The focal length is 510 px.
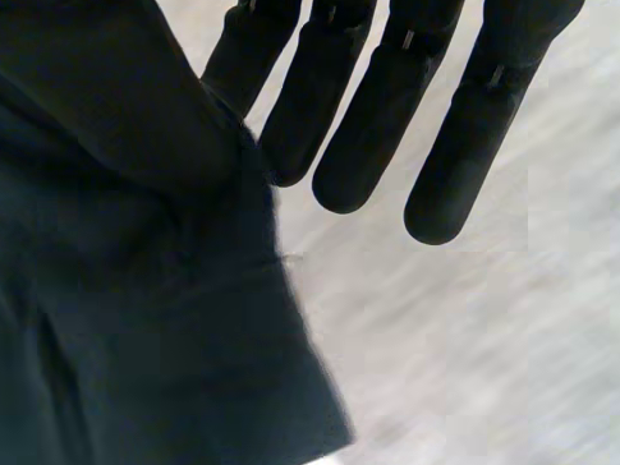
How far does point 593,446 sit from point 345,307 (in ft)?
0.838

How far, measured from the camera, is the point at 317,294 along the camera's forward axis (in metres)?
0.561

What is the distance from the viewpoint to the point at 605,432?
463 millimetres

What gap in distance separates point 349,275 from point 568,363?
0.731 ft

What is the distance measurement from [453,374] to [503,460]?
0.086 metres

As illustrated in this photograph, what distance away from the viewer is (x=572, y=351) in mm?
483

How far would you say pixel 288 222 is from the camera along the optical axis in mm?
589

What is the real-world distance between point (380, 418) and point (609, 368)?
0.705 feet

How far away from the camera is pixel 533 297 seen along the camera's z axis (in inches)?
19.67

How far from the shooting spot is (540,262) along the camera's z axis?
50.4 cm

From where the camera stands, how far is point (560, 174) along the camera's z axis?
20.18 inches

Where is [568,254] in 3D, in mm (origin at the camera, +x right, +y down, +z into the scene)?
(247, 21, 498)

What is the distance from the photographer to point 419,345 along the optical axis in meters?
0.520

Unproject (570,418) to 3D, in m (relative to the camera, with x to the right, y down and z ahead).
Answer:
(0.237, 0.169, 0.472)

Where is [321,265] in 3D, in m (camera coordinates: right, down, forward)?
(0.012, 0.036, 0.566)

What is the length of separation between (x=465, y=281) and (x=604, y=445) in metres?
0.182

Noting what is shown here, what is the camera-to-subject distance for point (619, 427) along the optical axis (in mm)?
461
